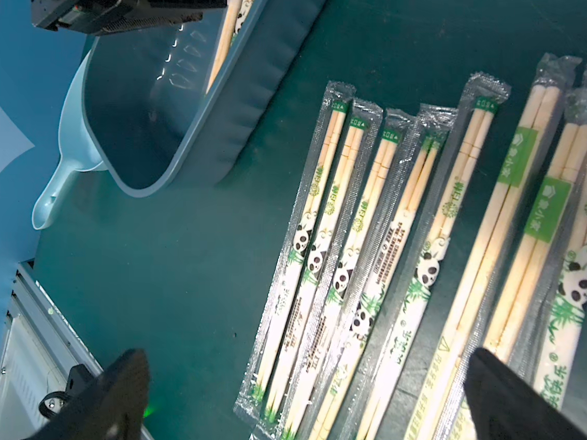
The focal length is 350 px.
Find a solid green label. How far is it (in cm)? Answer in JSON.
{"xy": [553, 193], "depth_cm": 16.5}
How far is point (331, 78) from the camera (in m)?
0.243
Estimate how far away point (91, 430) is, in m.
0.072
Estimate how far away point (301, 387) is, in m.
0.231
